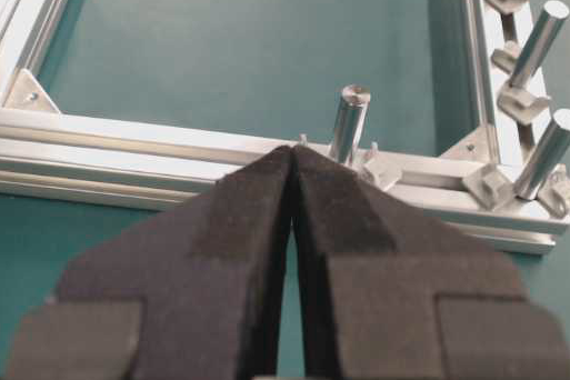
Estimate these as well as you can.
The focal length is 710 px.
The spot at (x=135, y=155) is 0.02 m above the table.
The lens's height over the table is 0.30 m.
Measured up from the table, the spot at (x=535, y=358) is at 0.25 m.
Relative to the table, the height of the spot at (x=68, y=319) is 0.24 m.
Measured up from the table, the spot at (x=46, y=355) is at 0.24 m.
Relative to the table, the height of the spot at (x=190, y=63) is 0.00 m.
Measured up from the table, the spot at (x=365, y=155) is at 0.03 m.
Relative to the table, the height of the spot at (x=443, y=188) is 0.02 m.
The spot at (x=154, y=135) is 0.03 m above the table.
